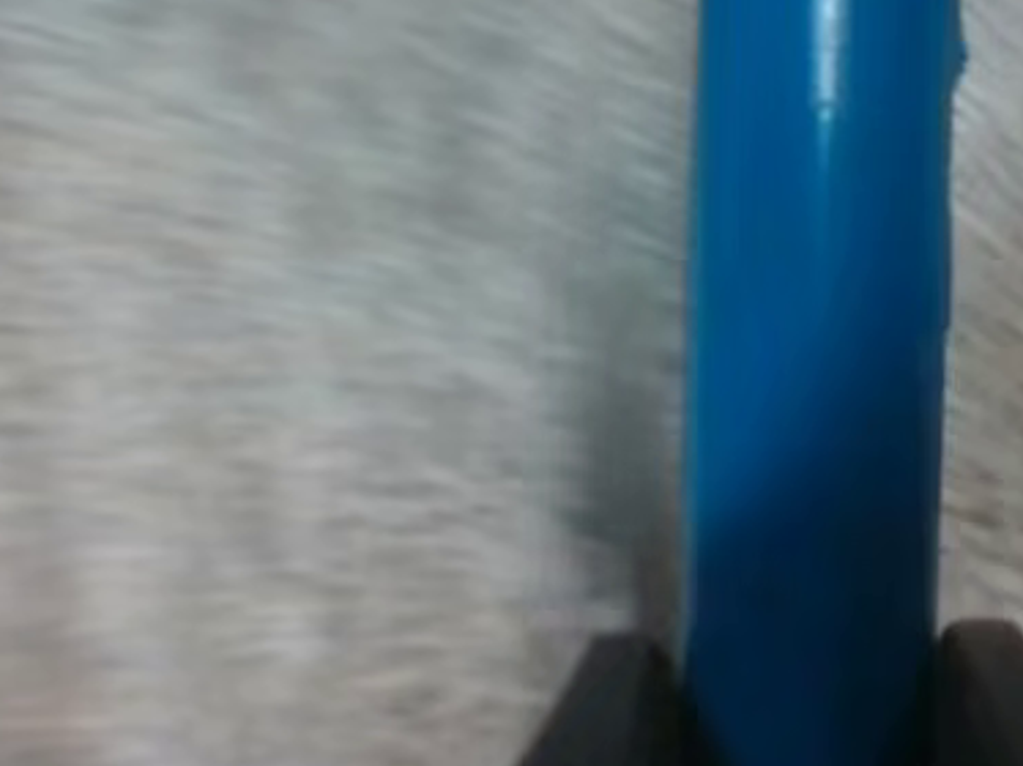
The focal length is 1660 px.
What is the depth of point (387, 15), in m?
0.156
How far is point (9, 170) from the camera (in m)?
0.160
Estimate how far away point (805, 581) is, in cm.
9.4
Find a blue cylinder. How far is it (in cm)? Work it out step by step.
Position in the image: (835, 53)
Edges: (690, 312), (947, 321)
Apparent span = sqrt((947 - 690)^2 + (321 - 312)^2) = 257 px
Physical span ≈ 1.5 cm
Distance = focal length * physical span / apparent span = 1660 * 1.5 / 257 = 9.7 cm
